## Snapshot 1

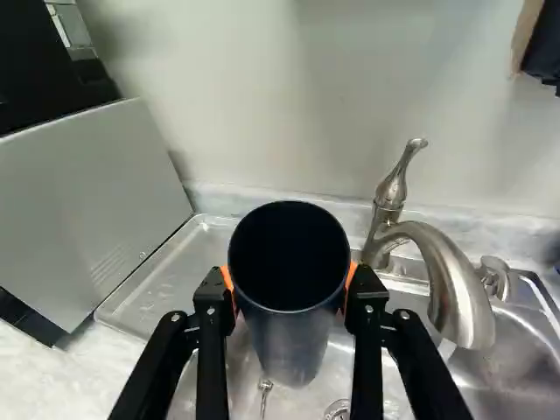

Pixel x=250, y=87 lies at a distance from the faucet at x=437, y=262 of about 41.9 cm.
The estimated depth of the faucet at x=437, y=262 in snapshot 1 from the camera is 19.9 cm.
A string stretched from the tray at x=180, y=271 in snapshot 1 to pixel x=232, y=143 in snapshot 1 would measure 31.7 cm.
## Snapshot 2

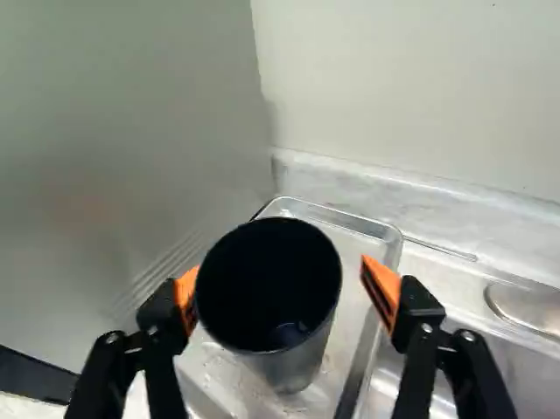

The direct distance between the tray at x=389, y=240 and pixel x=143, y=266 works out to 32.9 cm.
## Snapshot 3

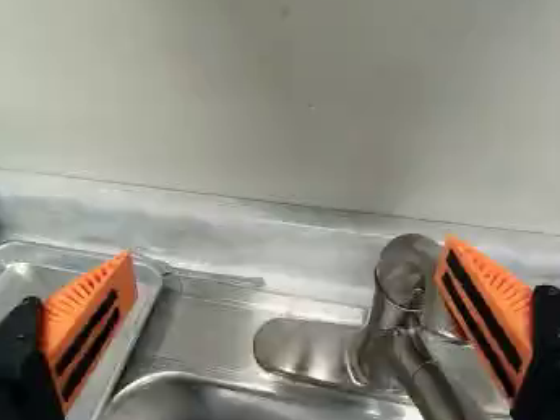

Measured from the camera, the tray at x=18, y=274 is 49.2 cm away.
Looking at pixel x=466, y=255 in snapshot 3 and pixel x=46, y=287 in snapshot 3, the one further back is pixel x=46, y=287 in snapshot 3.
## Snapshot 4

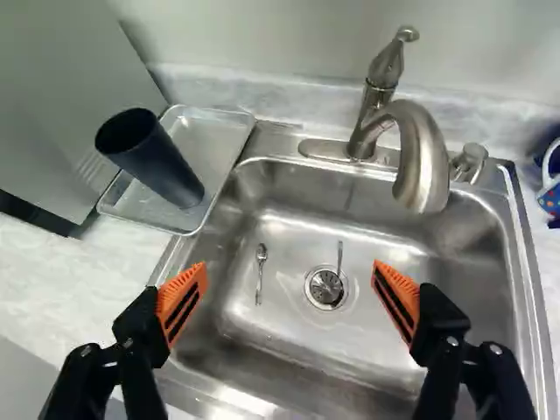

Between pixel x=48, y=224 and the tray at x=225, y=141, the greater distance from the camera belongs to the tray at x=225, y=141.
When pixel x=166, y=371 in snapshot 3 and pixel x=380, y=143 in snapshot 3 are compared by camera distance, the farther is pixel x=166, y=371 in snapshot 3.
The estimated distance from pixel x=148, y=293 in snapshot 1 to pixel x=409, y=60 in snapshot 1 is 62.4 cm.
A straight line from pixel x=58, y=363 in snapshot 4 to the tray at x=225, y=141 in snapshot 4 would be 49.4 cm long.
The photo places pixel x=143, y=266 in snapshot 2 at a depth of 21.2 cm.
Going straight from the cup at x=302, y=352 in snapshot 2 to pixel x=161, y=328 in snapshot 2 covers 7.4 cm.
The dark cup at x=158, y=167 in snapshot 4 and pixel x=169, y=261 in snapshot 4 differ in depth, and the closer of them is the dark cup at x=158, y=167 in snapshot 4.
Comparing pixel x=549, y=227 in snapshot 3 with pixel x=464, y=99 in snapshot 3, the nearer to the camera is pixel x=464, y=99 in snapshot 3.
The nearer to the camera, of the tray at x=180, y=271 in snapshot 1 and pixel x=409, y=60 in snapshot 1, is pixel x=409, y=60 in snapshot 1.
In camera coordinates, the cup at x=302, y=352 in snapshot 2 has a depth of 10.7 cm.
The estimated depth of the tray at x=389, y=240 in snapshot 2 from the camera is 33.1 cm.
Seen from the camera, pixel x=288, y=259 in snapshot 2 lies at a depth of 17.1 cm.
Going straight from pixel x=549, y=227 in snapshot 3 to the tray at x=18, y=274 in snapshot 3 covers 59.1 cm.
